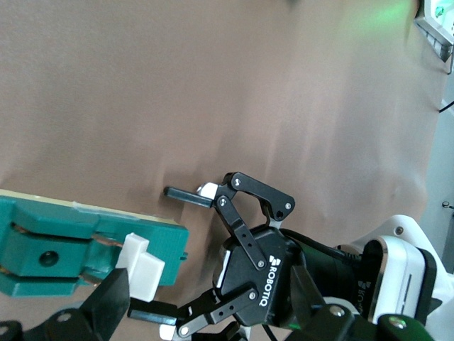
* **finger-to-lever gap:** 1.6 in
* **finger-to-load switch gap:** 3.1 in
